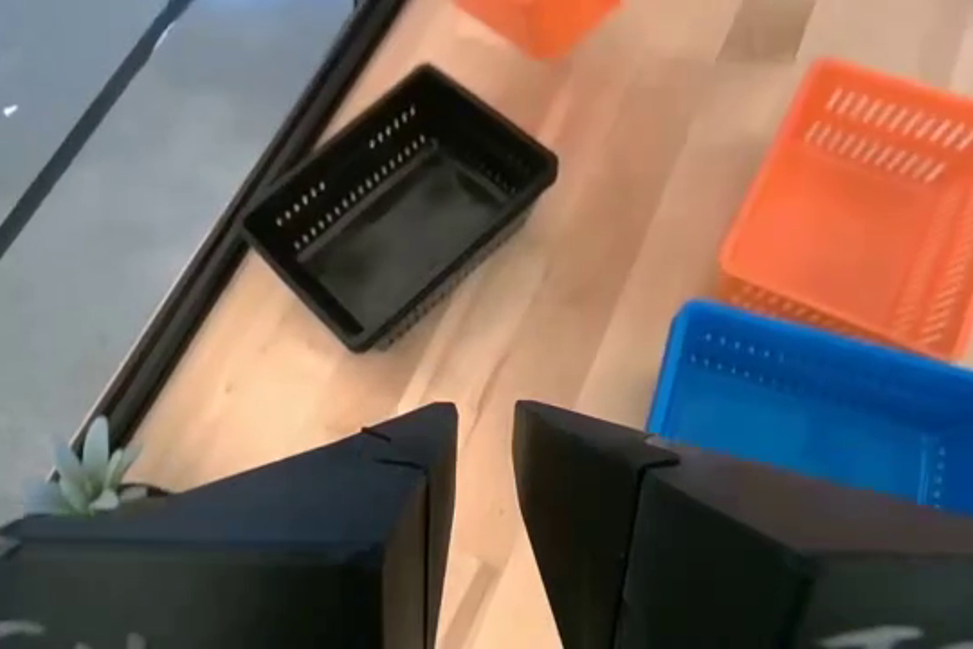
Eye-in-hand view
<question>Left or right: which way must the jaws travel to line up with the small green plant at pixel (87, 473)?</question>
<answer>Left</answer>
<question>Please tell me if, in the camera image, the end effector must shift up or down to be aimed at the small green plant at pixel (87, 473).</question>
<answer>Down</answer>
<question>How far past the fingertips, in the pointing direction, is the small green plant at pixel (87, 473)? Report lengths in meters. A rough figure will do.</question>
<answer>0.14 m</answer>
